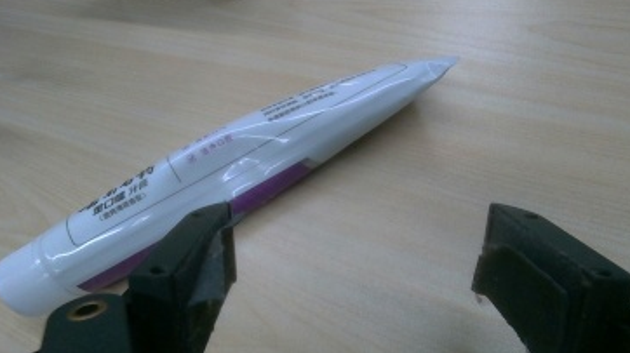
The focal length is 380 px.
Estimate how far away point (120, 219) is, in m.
0.14
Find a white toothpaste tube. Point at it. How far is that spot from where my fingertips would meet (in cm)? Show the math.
Where the fingertips would meet: pixel (352, 228), depth ~ 11.2 cm
White toothpaste tube: pixel (254, 155), depth ~ 15.2 cm
Ahead = object depth - fingertip depth = 15.2 - 11.2 = 4.0 cm
Right of the fingertips ~ -3.6 cm
Down from the fingertips ~ -2.7 cm
Straight-line distance = sqrt(ahead**2 + right**2 + down**2) = sqrt(4.0**2 + (-3.6)**2 + (-2.7)**2) = 6.0 cm
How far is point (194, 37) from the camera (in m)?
0.25
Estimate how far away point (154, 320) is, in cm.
6.8
